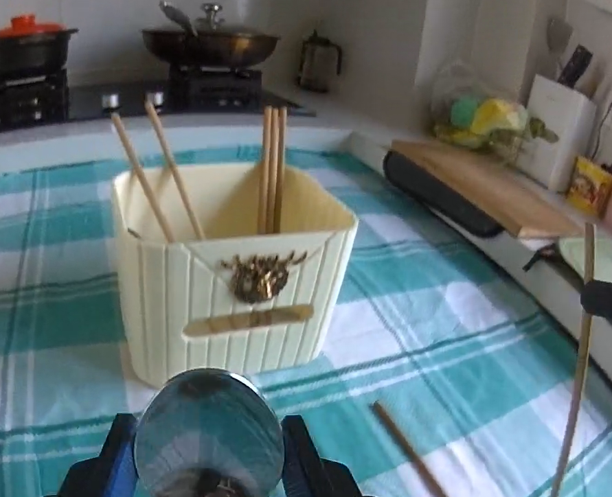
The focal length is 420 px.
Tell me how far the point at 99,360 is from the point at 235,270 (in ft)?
0.469

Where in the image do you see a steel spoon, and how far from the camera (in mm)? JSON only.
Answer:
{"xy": [211, 469], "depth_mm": 91}

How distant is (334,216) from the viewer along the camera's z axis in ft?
1.063

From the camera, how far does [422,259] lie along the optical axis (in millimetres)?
539

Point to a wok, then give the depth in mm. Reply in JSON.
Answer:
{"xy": [211, 43], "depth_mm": 791}

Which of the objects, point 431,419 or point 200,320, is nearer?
point 200,320

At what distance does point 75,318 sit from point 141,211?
11.4 centimetres

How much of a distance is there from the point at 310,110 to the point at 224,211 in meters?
0.615

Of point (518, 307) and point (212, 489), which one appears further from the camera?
point (518, 307)

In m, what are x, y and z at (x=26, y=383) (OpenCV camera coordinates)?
(-0.207, 0.097, 0.255)

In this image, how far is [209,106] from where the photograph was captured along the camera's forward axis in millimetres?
831

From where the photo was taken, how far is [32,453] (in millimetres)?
209

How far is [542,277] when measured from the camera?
0.490m

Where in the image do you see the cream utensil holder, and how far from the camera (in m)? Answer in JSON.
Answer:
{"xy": [231, 290], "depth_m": 0.263}

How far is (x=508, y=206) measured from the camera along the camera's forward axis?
580 millimetres

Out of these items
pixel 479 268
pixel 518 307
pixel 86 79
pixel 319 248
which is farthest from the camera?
pixel 86 79

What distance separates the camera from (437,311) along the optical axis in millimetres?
446

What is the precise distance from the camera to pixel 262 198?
36.2 cm

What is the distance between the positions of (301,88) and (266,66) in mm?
137

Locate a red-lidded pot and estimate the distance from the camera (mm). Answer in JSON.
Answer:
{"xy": [22, 47], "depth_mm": 638}

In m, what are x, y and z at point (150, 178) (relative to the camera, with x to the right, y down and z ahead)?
(-0.121, -0.059, 0.322)
